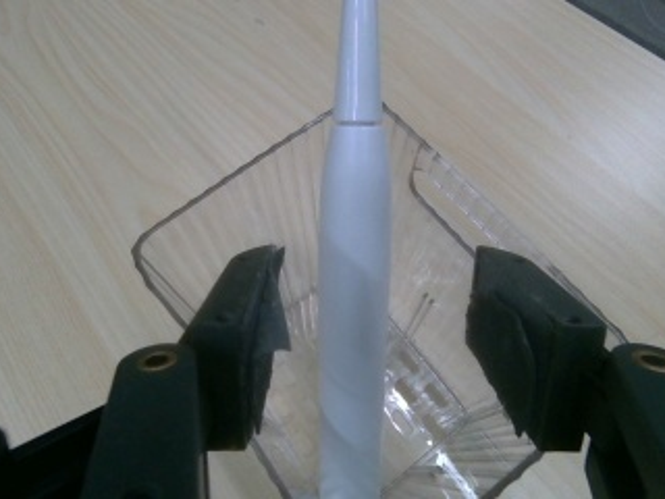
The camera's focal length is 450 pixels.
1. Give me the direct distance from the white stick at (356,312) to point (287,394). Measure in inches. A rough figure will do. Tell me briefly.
It comes to 4 inches.
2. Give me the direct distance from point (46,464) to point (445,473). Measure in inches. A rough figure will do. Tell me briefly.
It comes to 7 inches.
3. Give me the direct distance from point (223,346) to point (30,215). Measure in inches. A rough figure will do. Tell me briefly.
It comes to 10 inches.
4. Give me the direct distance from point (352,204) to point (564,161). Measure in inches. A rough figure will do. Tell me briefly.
It comes to 8 inches.
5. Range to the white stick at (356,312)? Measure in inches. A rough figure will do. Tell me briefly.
About 5 inches from the camera.
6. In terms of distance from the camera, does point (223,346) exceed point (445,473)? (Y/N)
N
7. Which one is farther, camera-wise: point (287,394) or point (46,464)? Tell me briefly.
Point (287,394) is farther.
